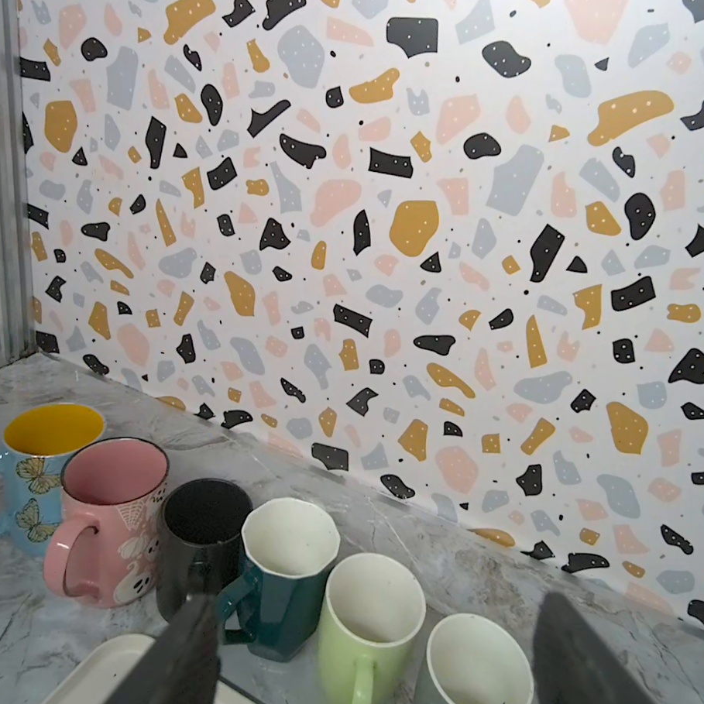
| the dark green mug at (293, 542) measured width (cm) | 6.9 |
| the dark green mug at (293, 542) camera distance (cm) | 47.9 |
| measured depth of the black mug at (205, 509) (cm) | 50.9 |
